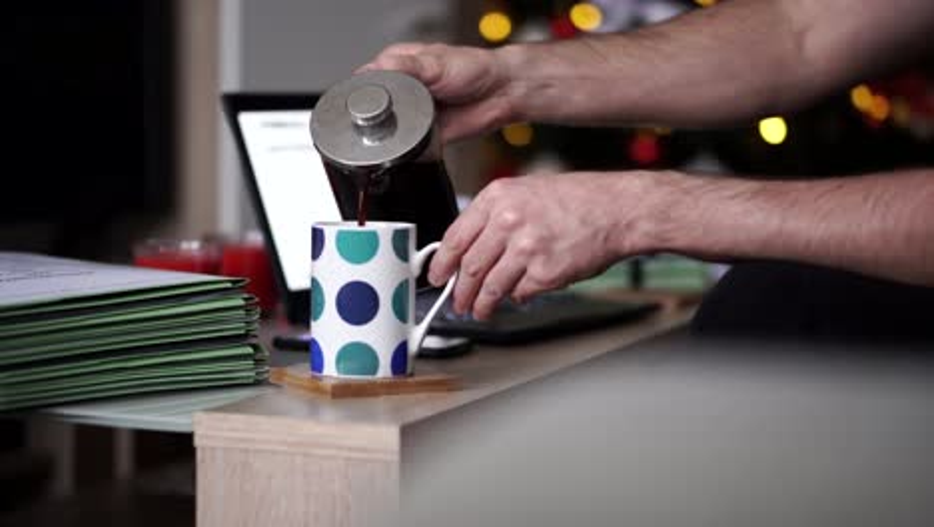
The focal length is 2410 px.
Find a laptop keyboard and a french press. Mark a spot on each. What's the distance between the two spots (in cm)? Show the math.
Laptop keyboard: at (529, 316), depth ≈ 209.2 cm
French press: at (384, 152), depth ≈ 172.1 cm
Difference in the image plane ≈ 16.9 cm
Depth difference = 209.2 - 172.1 = 37.1 cm
Distance = sqrt(difference in the image plane^2 + depth difference^2) = sqrt(16.9^2 + 37.1^2) = 40.8 cm
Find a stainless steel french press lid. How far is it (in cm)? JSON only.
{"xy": [374, 120], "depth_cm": 171.5}
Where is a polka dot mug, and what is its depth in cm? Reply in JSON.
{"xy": [366, 298], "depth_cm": 169.3}
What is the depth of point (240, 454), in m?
1.600
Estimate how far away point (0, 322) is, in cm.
163.3
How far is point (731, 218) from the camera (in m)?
1.762
